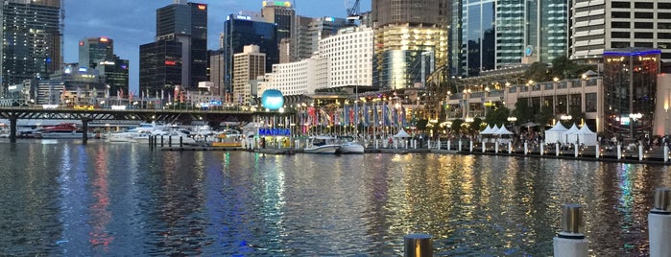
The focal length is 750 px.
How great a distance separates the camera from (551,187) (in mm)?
43875

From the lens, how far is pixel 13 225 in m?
28.0

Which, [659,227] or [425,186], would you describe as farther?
[425,186]

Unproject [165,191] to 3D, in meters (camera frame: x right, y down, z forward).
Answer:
(-9.71, 3.59, 42.69)

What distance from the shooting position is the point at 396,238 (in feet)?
82.1

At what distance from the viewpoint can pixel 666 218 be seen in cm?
1218

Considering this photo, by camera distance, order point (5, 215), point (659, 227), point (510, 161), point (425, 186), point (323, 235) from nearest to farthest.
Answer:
point (659, 227) → point (323, 235) → point (5, 215) → point (425, 186) → point (510, 161)

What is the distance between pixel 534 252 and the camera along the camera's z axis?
878 inches

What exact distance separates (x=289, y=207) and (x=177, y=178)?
68.3ft

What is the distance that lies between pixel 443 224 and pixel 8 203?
21.0 metres

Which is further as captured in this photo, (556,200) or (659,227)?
(556,200)

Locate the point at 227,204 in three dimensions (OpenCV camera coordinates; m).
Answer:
(-5.11, 3.60, 35.22)

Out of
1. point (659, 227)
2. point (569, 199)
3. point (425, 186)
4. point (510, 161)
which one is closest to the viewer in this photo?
point (659, 227)

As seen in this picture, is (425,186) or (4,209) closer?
(4,209)

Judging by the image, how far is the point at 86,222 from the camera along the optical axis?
28.9 metres

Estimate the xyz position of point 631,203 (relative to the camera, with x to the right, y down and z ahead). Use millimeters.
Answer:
(13705, 3493, 34625)

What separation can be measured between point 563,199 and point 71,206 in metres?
23.5

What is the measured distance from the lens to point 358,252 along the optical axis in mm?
22516

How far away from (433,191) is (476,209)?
9029 mm

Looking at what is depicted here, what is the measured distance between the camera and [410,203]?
3522 centimetres

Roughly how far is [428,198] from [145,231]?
634 inches

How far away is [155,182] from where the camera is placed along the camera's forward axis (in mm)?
49344

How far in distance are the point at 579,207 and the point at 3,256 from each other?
1812cm
